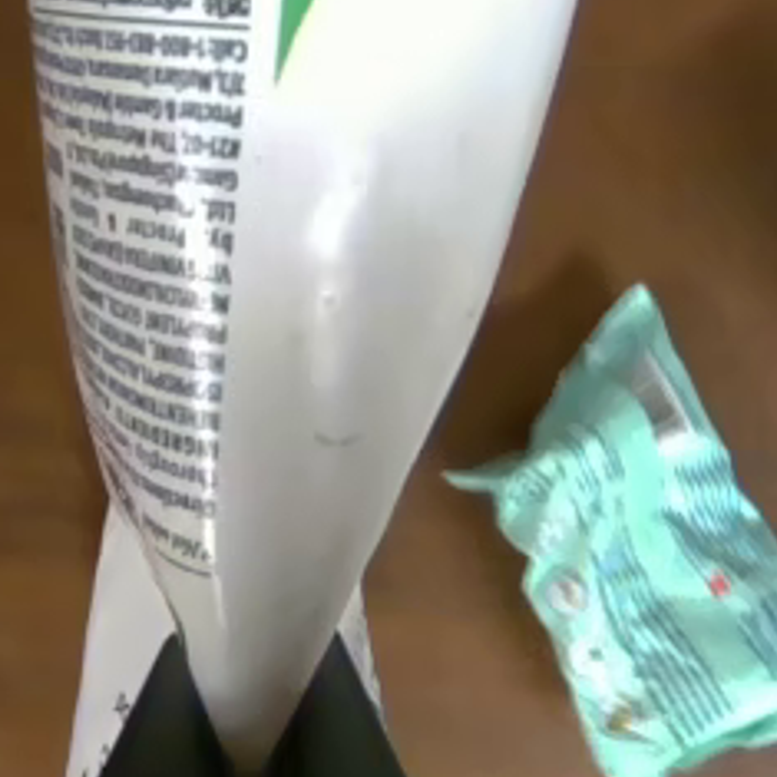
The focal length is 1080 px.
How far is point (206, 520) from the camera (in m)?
0.080
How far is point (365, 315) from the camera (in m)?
0.078
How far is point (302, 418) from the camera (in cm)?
7.9
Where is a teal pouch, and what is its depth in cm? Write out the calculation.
Position in the image: (705, 662)
Opposite edges: (550, 401), (749, 745)
Size in pixels = √((749 − 550)² + (745 − 401)²) = 397 px
Real size ≈ 10.5 cm
Distance from the camera = focal length × real size / size in pixels = 1080 × 10.5 / 397 = 28.6 cm
